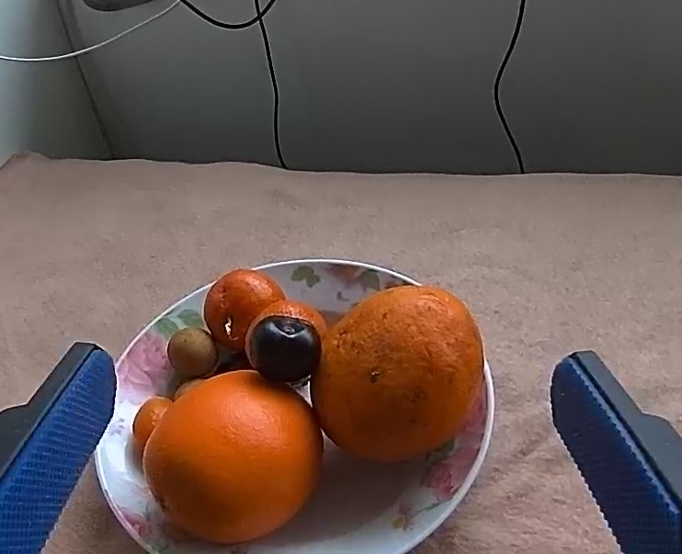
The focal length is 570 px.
Of the two, the point at (1, 404) and the dark plum located at (287, 347), the farther is the point at (1, 404).
The distance between the lens and the bowl located at (372, 545) is 19 centimetres.
The depth of the point at (280, 129) is 57 centimetres.
The camera is separated from the point at (321, 176) by 42 centimetres.
The range from the camera to the point at (57, 454) is 9 centimetres.
Relative to the camera, the point at (394, 209) sits at a depth of 38 centimetres.
Looking through the camera, the point at (650, 344) is about 26 centimetres away.
The point at (321, 176) and the bowl located at (372, 545) sit about 29 centimetres from each other.
